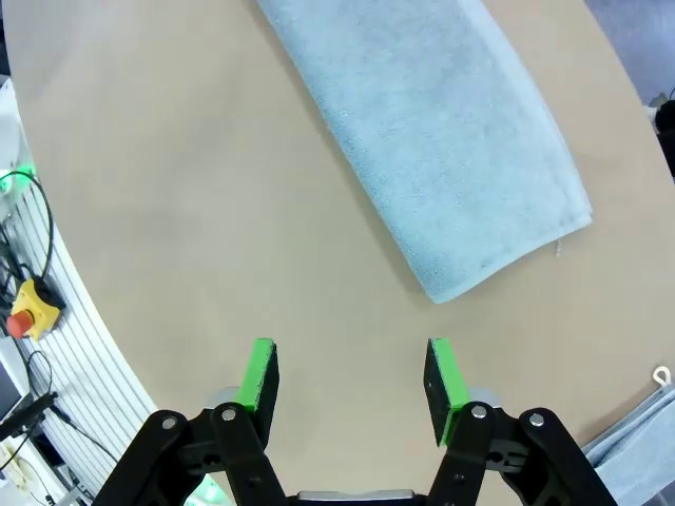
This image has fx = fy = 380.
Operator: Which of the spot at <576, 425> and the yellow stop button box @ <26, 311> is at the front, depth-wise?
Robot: spot at <576, 425>
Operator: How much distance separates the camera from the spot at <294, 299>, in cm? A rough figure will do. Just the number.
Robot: 33
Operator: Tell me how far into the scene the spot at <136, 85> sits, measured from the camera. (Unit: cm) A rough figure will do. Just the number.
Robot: 32
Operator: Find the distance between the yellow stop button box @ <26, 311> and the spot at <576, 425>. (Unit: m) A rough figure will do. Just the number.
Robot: 0.78
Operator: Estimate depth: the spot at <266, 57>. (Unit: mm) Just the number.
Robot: 299
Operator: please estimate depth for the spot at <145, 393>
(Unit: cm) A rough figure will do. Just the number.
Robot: 54
